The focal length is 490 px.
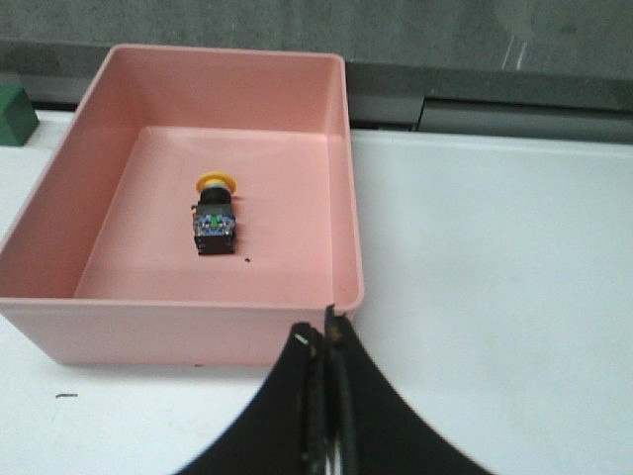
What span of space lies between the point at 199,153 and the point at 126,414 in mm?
287

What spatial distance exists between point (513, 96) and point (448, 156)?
95 millimetres

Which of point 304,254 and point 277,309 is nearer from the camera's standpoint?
point 277,309

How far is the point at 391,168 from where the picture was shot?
54.4cm

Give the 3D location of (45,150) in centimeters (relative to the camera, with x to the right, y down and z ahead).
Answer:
(-29.1, -8.1, 53.2)

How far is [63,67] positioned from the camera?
1.767 ft

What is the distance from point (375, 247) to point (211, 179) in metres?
0.171

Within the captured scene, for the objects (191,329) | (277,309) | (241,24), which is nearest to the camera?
(277,309)

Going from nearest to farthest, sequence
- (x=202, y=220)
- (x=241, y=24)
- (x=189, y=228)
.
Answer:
(x=202, y=220) < (x=189, y=228) < (x=241, y=24)

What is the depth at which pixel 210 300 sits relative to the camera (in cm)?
41.8

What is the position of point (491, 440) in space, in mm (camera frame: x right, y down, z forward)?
(128, 155, 354)

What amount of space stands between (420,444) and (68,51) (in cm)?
57.3

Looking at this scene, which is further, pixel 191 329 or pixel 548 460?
pixel 548 460

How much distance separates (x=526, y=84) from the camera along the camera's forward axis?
53.4cm

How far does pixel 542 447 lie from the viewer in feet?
1.157

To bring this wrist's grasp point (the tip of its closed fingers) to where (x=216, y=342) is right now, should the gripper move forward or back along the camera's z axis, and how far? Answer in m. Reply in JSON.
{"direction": "forward", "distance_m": 0.227}

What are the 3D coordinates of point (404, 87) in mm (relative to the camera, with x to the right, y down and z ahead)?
(102, -155, 547)

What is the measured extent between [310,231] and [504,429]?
23.4cm

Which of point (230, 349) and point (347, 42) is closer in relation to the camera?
point (230, 349)

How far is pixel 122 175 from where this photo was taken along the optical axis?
513 millimetres

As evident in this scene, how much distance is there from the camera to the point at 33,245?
0.356 meters

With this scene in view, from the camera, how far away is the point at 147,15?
56.2 centimetres

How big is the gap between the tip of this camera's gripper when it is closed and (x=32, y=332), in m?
0.286

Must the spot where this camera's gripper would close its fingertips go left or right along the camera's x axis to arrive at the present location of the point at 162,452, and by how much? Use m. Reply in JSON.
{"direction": "left", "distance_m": 0.107}

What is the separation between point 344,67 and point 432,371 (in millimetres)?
302

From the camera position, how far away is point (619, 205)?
52.4 centimetres

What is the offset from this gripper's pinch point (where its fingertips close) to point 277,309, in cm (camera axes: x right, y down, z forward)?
(-2.5, 2.0, 18.5)
